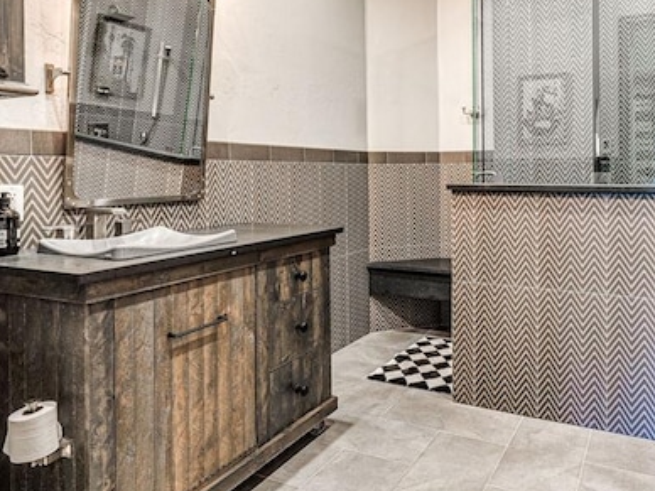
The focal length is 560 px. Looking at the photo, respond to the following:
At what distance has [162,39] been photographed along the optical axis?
2364 millimetres

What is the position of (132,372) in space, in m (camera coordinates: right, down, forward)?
(-0.52, 0.34, 1.64)

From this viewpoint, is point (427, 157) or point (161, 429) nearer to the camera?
point (161, 429)

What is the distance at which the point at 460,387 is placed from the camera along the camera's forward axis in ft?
9.00

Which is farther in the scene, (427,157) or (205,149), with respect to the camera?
(427,157)

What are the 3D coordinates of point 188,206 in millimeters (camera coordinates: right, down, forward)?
(-606, -182, 2572)

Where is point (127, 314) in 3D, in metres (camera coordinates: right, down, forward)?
(-0.53, 0.18, 1.61)

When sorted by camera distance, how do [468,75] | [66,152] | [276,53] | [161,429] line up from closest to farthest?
[161,429] → [66,152] → [276,53] → [468,75]

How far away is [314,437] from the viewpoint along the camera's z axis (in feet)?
8.12

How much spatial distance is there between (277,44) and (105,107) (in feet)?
3.91

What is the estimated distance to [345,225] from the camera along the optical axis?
368cm

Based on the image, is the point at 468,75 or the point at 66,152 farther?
the point at 468,75

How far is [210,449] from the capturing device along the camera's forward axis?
190 cm

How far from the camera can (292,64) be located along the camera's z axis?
3167 mm

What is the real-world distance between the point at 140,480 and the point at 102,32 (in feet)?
5.02

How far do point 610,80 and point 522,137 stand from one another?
65 centimetres

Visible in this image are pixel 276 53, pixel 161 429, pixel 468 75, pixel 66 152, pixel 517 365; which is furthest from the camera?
pixel 468 75

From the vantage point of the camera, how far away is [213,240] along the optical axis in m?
1.93

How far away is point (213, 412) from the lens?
1.91 m

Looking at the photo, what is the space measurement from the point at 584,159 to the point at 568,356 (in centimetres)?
135

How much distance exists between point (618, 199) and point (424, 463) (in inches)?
52.9

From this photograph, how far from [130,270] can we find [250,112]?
1524mm

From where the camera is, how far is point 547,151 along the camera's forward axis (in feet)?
10.8
